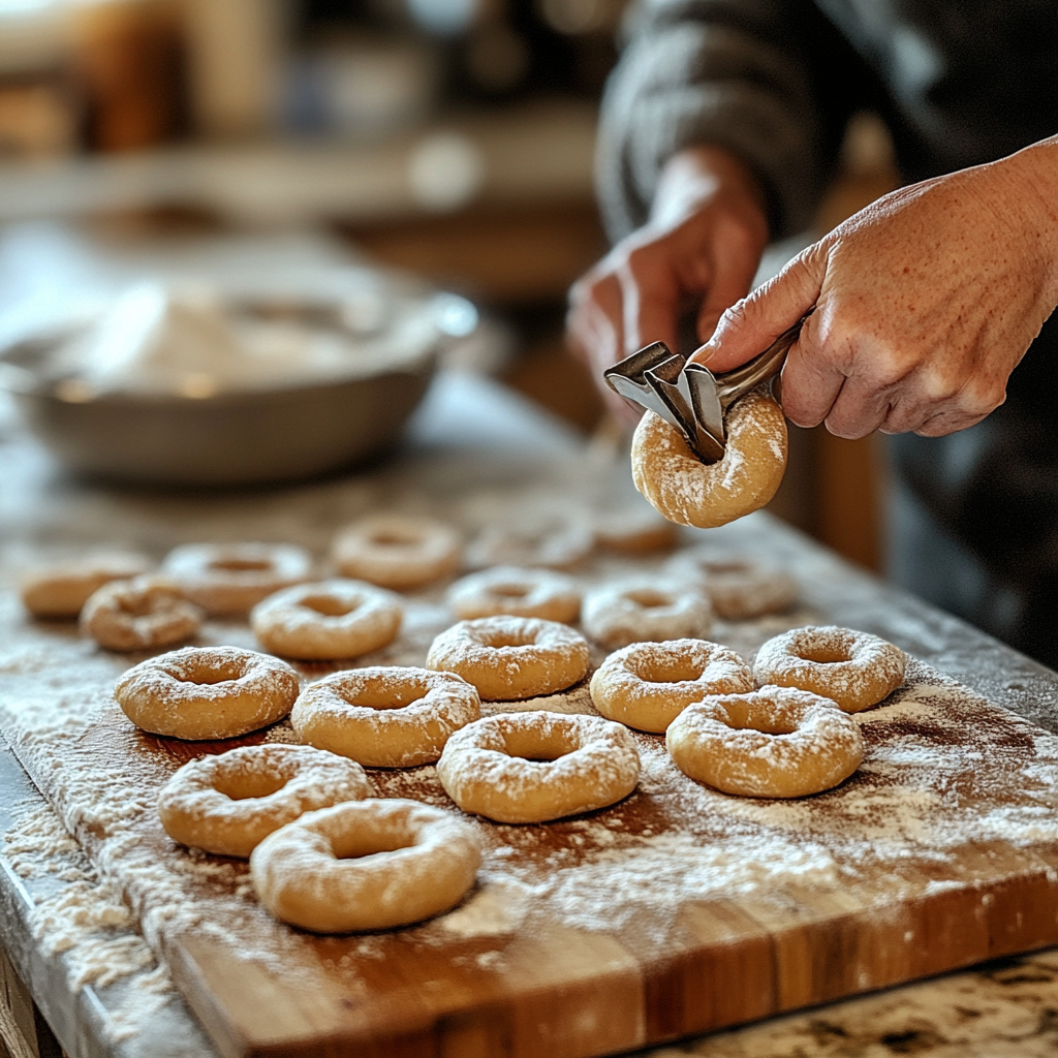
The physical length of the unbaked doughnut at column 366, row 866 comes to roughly 7.6 centimeters.
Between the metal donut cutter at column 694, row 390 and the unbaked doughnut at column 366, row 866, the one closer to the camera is the unbaked doughnut.
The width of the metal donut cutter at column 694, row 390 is 4.1 centimeters.
